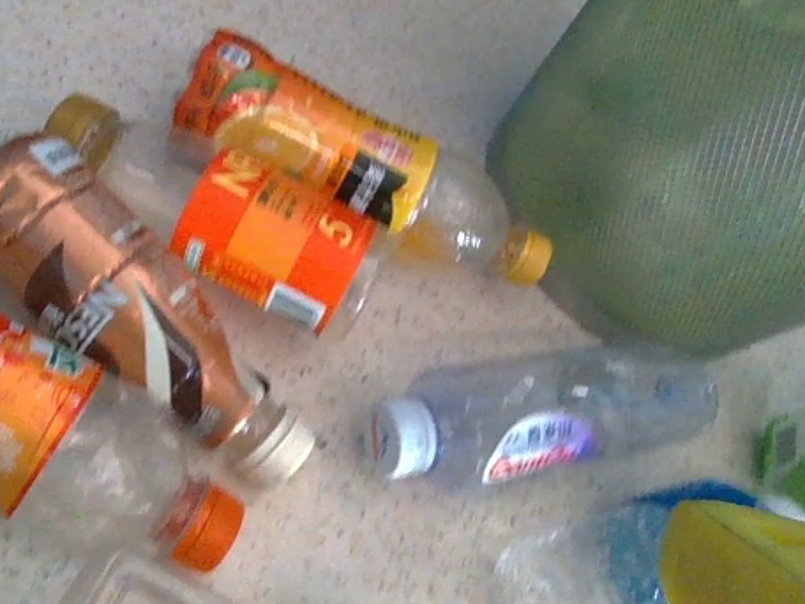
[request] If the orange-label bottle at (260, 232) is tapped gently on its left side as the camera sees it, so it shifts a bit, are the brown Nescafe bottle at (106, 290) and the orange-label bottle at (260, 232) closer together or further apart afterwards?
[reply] further apart
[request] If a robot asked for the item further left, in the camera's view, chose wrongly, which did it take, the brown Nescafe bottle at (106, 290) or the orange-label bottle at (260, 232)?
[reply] the orange-label bottle
